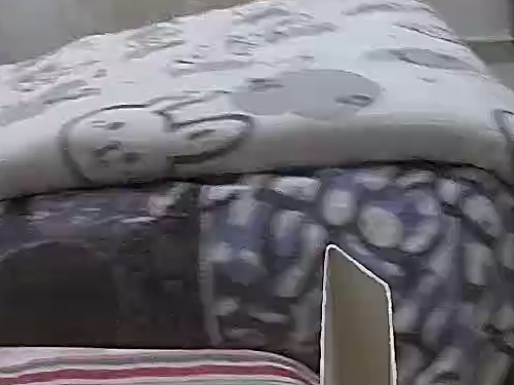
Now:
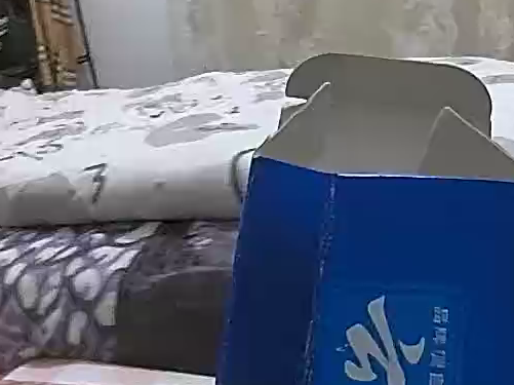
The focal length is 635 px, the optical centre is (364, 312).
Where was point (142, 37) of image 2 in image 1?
[29, 8]
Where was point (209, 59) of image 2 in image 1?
[95, 21]
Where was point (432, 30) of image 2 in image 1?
out of view
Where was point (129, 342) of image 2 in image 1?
out of view
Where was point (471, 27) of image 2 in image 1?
out of view
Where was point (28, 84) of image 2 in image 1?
out of view
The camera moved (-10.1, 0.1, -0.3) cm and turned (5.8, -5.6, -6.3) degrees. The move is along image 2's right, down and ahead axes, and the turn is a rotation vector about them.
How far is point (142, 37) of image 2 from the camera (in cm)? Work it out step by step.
Same point in image 1: (29, 8)
Lens distortion: too large to triangulate
Estimated depth ≈ 250.9 cm
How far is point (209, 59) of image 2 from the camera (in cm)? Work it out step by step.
Same point in image 1: (95, 21)
Lens distortion: too large to triangulate
Estimated depth ≈ 251.7 cm
